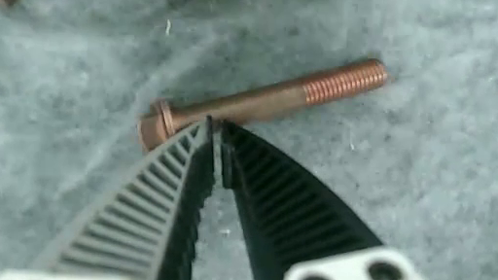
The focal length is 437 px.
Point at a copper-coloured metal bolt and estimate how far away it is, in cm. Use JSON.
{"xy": [264, 100], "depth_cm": 12.8}
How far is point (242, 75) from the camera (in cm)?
13.0
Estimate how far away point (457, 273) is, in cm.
14.8
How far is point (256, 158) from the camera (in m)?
0.109
